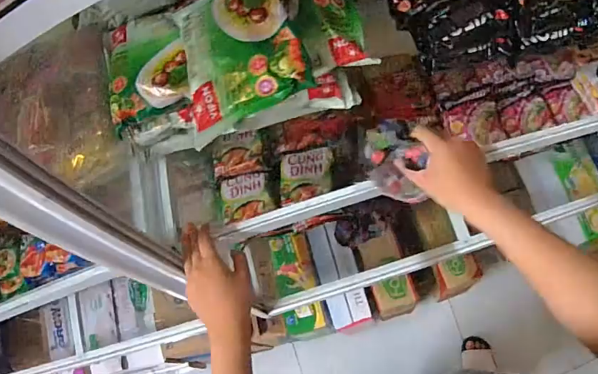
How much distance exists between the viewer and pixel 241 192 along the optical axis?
0.849 meters

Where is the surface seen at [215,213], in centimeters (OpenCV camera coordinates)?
(-17.1, 5.1, 88.0)

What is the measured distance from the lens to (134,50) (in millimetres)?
466

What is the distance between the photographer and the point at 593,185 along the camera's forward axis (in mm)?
1011

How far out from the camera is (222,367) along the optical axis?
1.411 ft

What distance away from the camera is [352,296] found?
1.021m

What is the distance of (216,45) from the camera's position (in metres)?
0.422

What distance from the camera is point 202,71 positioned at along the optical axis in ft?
1.401

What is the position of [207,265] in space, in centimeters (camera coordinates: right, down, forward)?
(-10.2, 8.3, 47.0)

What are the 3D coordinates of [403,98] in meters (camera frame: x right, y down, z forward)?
(0.196, -0.174, 0.822)

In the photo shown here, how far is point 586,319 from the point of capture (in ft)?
0.988

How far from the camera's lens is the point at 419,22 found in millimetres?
465
